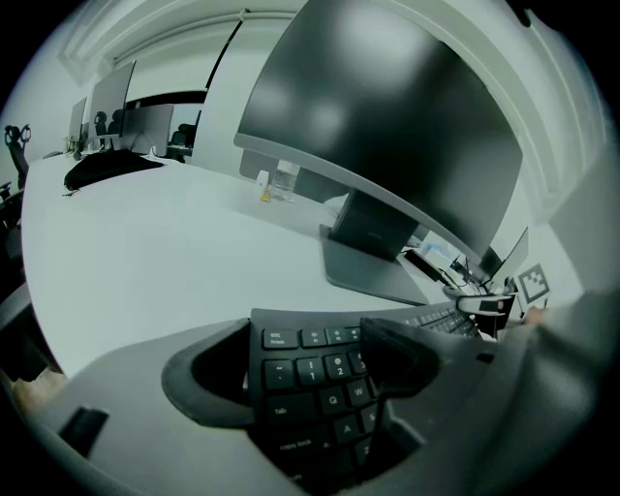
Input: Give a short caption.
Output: A gripper reaches over a dark keyboard on a white office desk with a large monitor.
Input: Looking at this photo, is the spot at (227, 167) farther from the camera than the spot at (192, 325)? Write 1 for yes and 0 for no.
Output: 1
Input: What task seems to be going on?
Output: Gripping or handling a keyboard
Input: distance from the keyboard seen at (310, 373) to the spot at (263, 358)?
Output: 29mm
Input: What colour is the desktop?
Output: White
